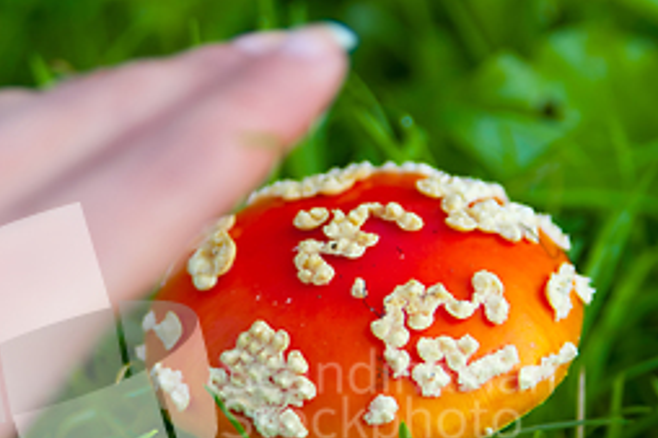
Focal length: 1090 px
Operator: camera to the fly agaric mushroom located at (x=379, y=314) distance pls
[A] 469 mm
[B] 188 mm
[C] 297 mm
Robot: B
